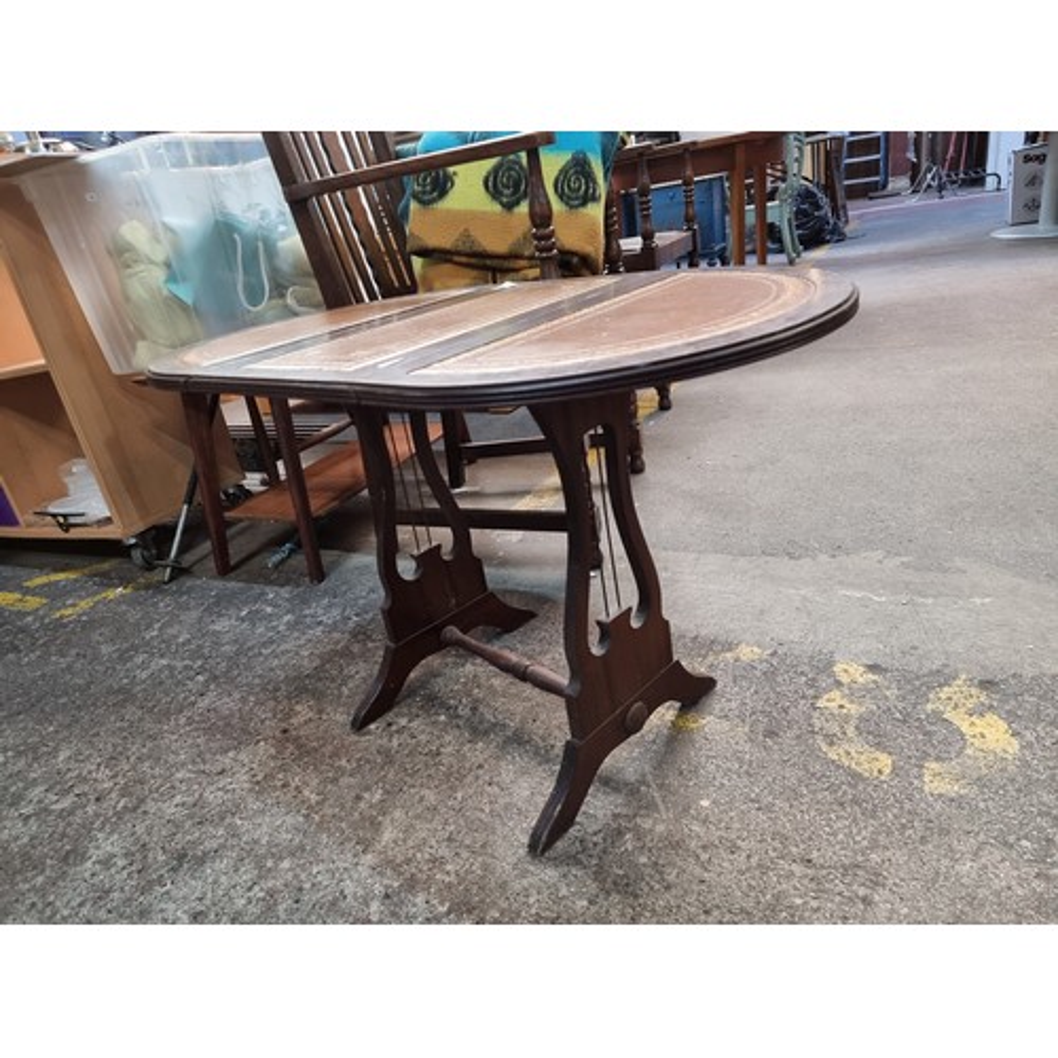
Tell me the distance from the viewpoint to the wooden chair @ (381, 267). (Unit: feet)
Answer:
5.9
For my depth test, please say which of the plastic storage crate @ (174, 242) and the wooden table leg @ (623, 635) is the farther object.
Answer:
plastic storage crate
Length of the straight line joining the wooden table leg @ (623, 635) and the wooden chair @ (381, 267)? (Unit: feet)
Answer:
3.2
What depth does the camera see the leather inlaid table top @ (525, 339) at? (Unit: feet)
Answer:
3.1
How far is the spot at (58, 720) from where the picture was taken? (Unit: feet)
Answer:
4.6
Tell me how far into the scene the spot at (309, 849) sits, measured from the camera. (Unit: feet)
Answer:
3.6
